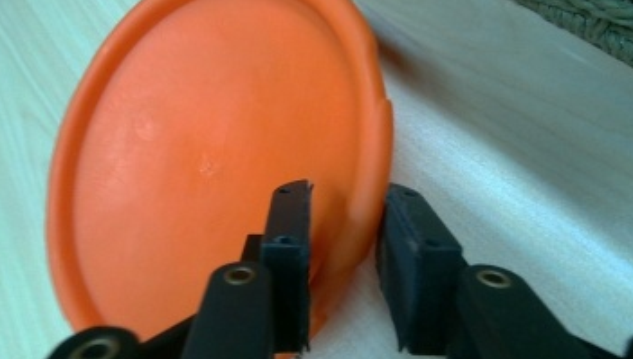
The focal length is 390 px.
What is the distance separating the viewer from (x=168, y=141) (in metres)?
0.146

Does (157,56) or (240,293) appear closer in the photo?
(240,293)

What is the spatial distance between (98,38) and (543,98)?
207 millimetres

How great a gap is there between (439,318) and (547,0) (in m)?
0.099

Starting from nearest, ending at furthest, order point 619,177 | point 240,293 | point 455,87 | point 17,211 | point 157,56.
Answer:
point 240,293 < point 619,177 < point 455,87 < point 157,56 < point 17,211

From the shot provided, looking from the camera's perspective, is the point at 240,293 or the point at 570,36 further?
the point at 570,36

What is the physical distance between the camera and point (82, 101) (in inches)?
6.40

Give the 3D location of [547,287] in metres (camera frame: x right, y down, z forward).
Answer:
(0.059, 0.028, 0.102)

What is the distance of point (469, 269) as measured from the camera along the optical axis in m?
0.068

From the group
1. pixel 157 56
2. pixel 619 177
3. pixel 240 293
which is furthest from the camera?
pixel 157 56

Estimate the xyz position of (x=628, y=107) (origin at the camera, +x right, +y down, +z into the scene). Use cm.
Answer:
(8.4, -1.9, 10.7)

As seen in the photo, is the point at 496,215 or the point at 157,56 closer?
the point at 496,215

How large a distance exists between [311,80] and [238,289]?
66 mm

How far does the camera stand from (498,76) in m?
0.122

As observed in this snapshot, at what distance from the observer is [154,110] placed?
6.07 inches

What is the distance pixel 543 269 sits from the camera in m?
0.104

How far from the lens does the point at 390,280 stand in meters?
0.084

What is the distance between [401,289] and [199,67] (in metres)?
0.110

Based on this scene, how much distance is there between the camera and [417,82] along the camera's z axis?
0.431ft

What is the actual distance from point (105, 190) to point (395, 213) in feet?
0.410

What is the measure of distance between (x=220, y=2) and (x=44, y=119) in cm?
12.9

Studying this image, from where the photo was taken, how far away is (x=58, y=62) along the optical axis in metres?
0.210

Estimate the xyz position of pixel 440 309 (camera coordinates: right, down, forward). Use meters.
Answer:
(0.022, 0.023, 0.071)
